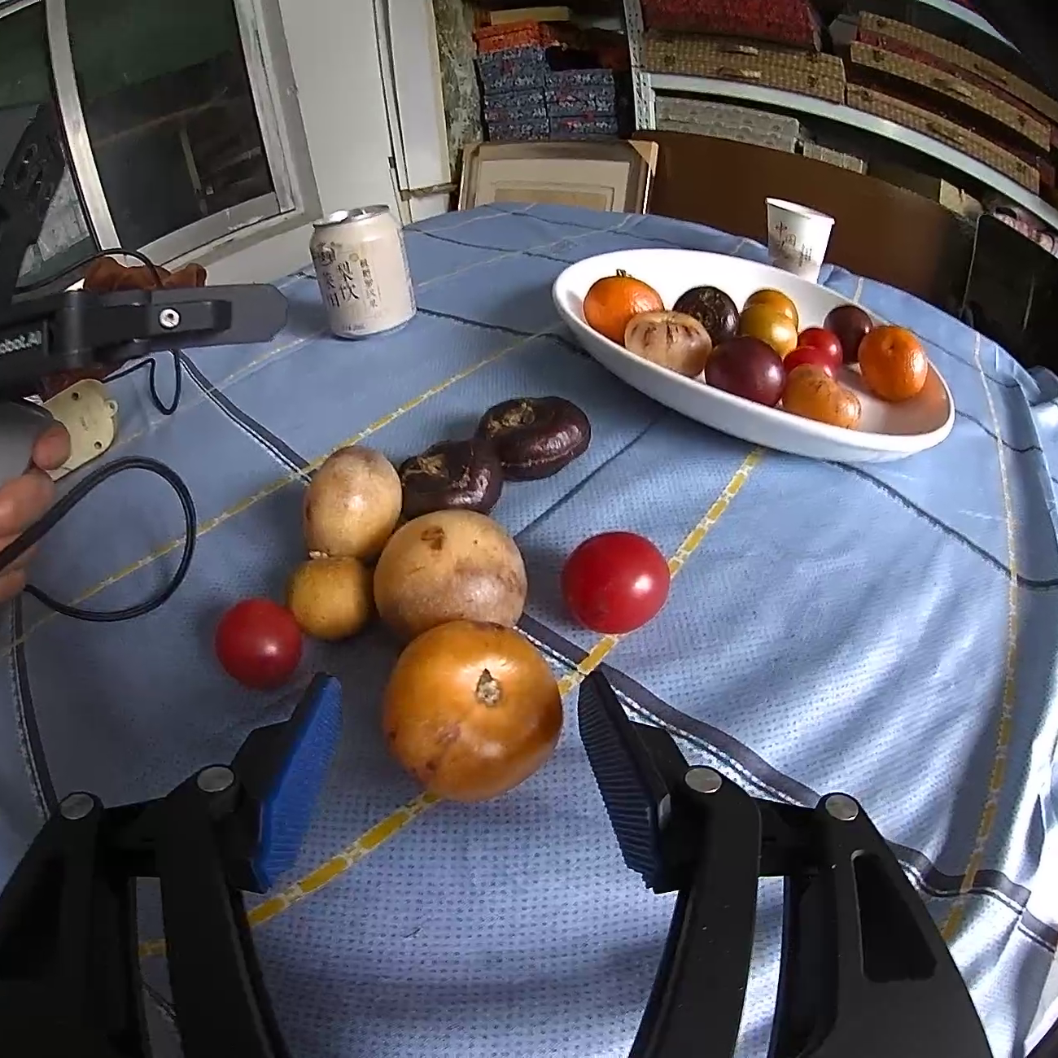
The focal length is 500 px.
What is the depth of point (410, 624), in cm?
13.7
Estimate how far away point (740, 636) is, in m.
0.145
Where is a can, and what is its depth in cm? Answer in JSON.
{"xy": [357, 247], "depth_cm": 27.4}
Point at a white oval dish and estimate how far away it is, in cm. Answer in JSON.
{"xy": [710, 405], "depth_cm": 17.9}
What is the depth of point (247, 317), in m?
0.129
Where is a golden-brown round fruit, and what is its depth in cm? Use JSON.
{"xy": [469, 703], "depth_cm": 10.5}
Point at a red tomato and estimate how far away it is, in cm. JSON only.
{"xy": [614, 578], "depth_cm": 13.7}
